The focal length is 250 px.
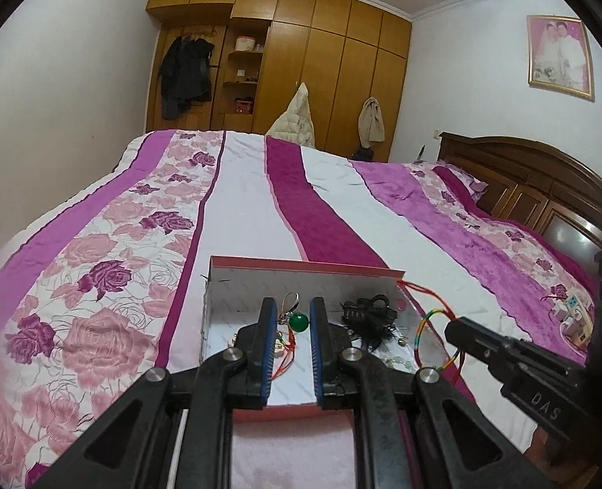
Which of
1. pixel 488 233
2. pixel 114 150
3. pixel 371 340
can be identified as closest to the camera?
pixel 371 340

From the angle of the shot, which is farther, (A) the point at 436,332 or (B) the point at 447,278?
(B) the point at 447,278

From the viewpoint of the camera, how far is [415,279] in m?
0.483

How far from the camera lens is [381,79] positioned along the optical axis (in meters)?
2.256

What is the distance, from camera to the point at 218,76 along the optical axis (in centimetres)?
234.3

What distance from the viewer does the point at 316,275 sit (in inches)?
12.63

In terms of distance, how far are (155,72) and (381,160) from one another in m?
2.975

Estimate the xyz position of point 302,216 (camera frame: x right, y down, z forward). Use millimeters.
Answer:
(3, -75, 667)

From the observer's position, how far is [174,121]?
2489 millimetres

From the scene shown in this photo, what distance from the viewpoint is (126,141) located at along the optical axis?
205.0cm

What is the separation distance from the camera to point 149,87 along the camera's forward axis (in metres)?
2.209

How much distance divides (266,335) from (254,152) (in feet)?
3.638

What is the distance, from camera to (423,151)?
211.7 centimetres

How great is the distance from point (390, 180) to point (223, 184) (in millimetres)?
835

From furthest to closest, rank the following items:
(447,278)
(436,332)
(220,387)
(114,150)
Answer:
1. (114,150)
2. (447,278)
3. (436,332)
4. (220,387)

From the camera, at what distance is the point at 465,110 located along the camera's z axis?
153.9 cm

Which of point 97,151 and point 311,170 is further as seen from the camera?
point 97,151

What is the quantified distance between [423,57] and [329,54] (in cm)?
104.7

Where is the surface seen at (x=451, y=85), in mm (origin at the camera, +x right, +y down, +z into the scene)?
(1388, -1437, 1632)

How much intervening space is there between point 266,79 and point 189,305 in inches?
97.49

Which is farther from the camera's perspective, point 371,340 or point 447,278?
point 447,278

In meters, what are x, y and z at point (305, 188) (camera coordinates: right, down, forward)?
(0.018, -0.219, 0.969)

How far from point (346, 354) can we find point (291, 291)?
25.4 centimetres
